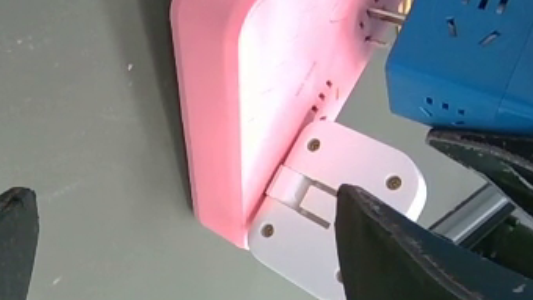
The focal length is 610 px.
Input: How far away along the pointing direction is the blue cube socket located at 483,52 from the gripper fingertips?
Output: roughly 0.08 metres
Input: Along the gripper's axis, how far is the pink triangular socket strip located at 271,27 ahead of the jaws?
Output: roughly 0.08 metres
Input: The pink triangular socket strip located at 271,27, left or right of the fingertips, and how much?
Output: 0.03 metres right
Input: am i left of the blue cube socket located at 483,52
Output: yes
